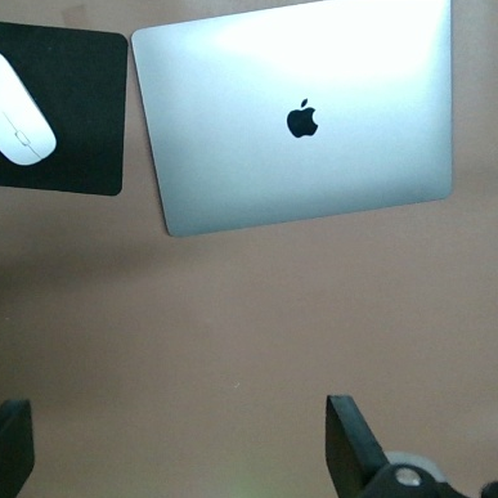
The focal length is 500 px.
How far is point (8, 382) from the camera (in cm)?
59.0
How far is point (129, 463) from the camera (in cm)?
62.9
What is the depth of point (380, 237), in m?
0.542
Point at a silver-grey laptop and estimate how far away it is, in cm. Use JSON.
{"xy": [300, 111], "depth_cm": 49.4}
